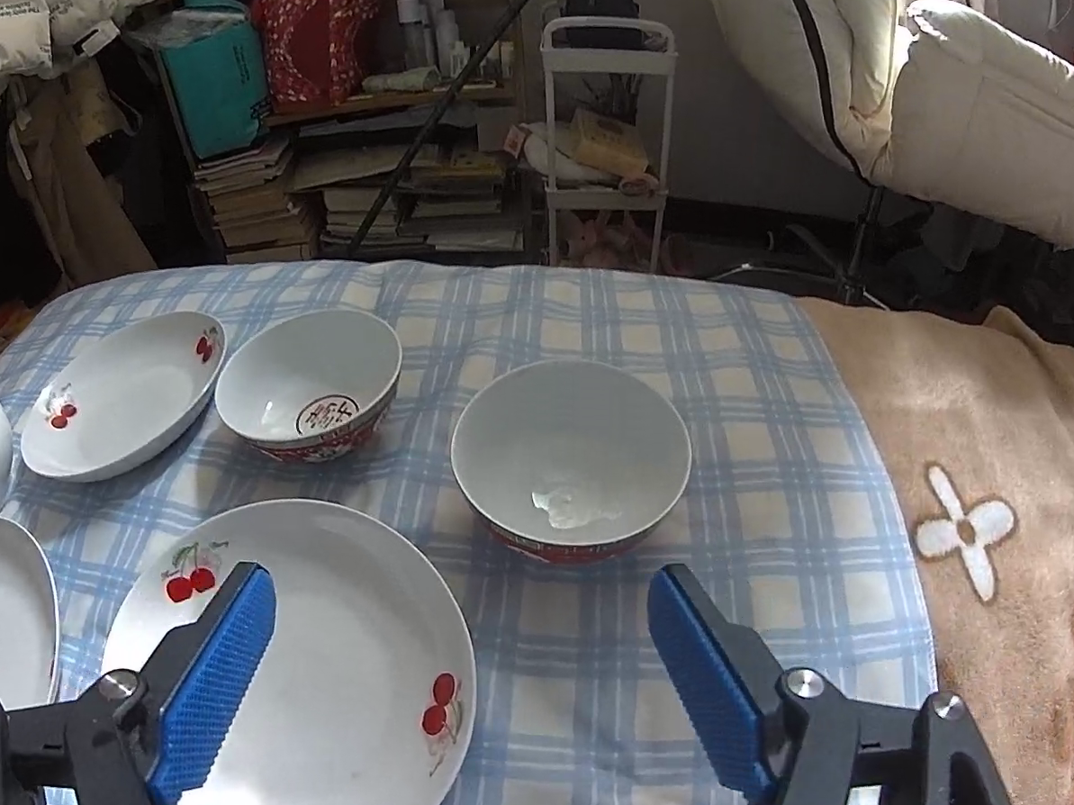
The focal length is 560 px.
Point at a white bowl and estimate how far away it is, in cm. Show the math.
Pixel: (572, 456)
Edges: (488, 524), (652, 390)
Apparent size = √((652 - 488)² + (524 - 390)²) = 212 px
Real size ≈ 10.8 cm
Depth = focal length × real size / apparent size = 560 × 10.8 / 212 = 28.5 cm
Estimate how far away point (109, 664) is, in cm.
22.1
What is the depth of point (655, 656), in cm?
22.9
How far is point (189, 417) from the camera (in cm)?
32.9
